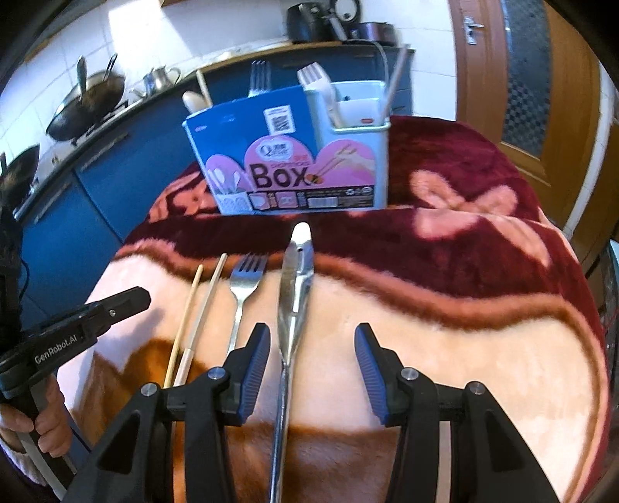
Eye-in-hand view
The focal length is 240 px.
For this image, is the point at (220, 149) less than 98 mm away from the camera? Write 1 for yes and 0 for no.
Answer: 0
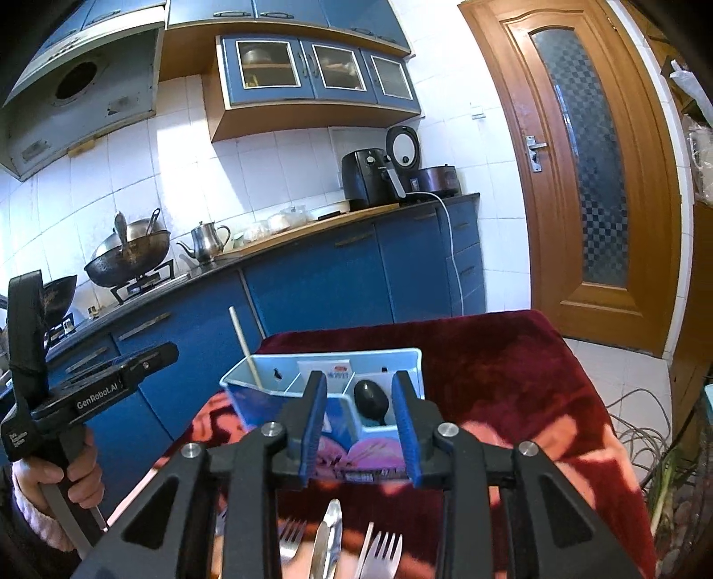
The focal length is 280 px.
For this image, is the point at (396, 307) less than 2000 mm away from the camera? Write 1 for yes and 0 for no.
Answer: 1
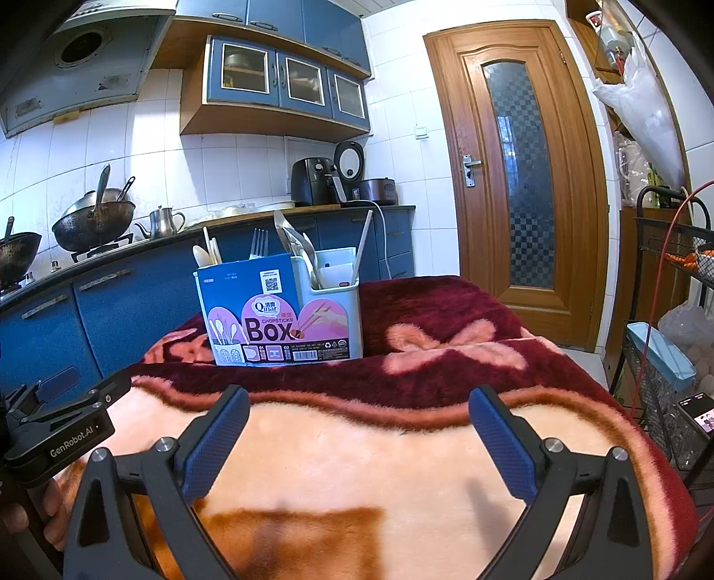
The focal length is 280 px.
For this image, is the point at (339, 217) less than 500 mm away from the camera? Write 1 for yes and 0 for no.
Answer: 0
